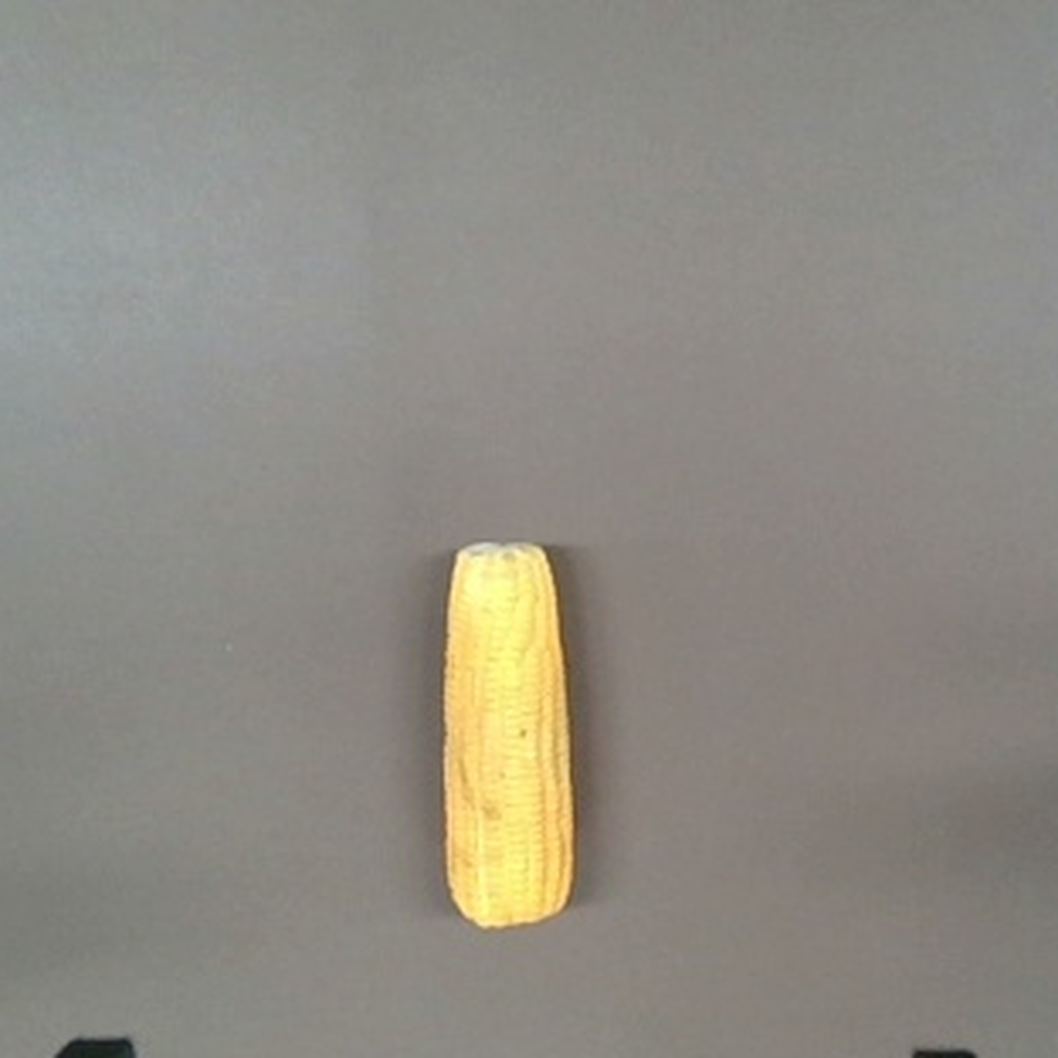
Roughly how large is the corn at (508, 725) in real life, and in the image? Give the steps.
Real span ~ 15.0 cm
Endpoints: (508, 547), (508, 924)
Span in pixels = 924 - 547 = 377 px
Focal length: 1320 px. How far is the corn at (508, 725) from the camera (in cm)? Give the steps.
Depth = focal length * real span / span in pixels = 1320 * 15.0 / 377 = 52.5 cm
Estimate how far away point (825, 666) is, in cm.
54.6
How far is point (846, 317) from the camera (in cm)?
52.1
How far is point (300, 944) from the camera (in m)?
0.569
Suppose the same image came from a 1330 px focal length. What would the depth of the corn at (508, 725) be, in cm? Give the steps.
Depth = focal length * real span / span in pixels = 1330 * 15.0 / 377 = 52.9 cm
